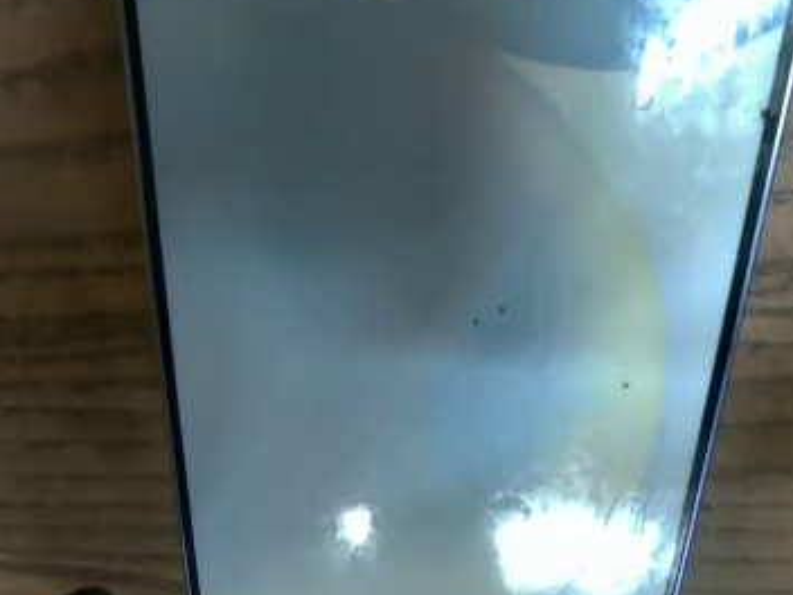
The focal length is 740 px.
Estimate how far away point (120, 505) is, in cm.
11.6
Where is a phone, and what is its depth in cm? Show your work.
Position in the image: (438, 373)
Endpoints: (165, 371), (728, 371)
Size in pixels = 728 - 165 = 563 px
True size: about 7.5 cm
Depth = focal length * true size / size in pixels = 740 * 7.5 / 563 = 9.9 cm
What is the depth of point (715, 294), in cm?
9.1
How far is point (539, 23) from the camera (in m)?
0.08
